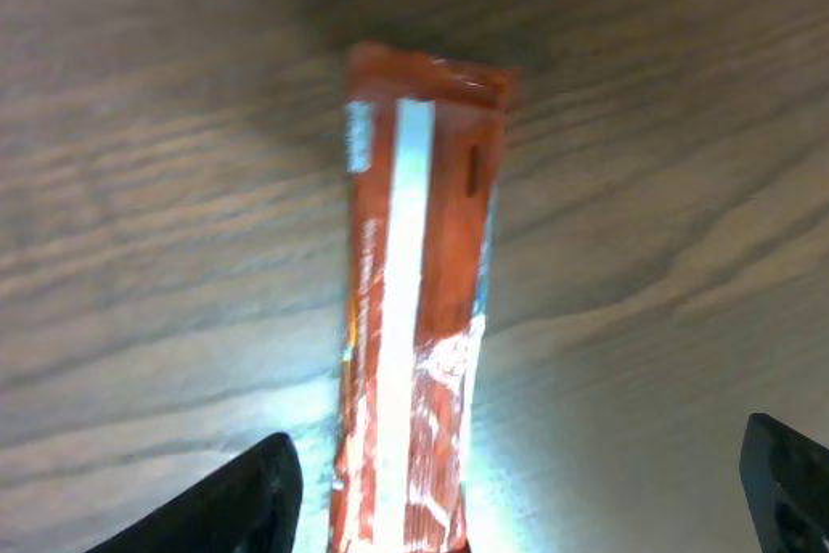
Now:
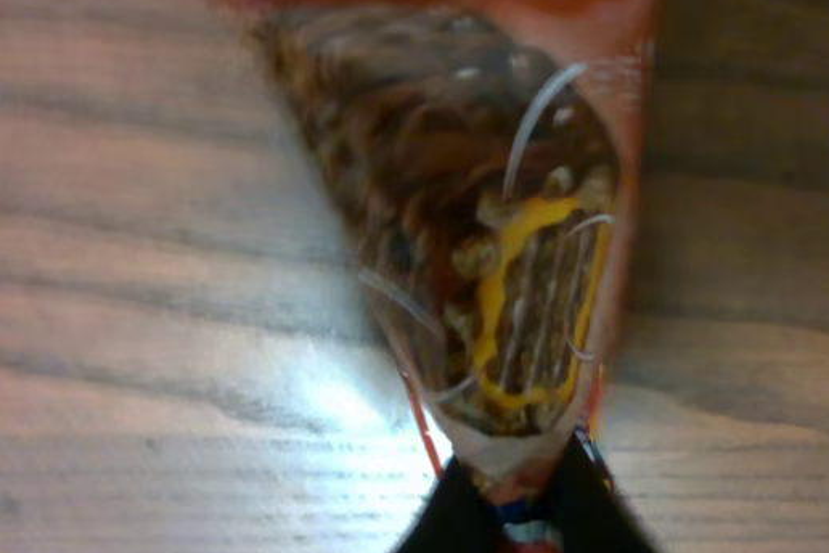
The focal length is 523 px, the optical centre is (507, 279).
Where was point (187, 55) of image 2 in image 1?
out of view
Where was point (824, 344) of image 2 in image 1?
[286, 392]
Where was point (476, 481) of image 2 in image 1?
on the gripper
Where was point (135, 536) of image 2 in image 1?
out of view
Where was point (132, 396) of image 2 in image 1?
out of view
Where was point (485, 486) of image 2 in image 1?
on the gripper
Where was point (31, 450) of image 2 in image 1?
out of view
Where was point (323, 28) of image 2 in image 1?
out of view
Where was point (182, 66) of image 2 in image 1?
out of view
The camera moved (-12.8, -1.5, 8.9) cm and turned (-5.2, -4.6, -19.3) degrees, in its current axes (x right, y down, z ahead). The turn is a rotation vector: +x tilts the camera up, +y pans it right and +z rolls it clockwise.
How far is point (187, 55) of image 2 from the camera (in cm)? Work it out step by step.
Same point in image 1: out of view, so can't triangulate
Depth by eye ≈ 7.8 cm
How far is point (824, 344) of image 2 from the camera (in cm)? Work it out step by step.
Same point in image 1: (286, 392)
Lens distortion: small
Corrected for the turn = (286, 392) rotated by (5.2, 4.6, 19.3) degrees = (319, 272)
Disparity in x = 319 - 824 = -505 px
Pixels from centre = 319 - 507 = -188 px
Depth = (focal length · move right - pixels from centre · move ahead) / disparity = (523 · (-12.8) - (-188) · 8.9) / (-505) = (-6694.4 - (-1673.2)) / (-505) = -5021.2 / (-505) = 9.9 cm
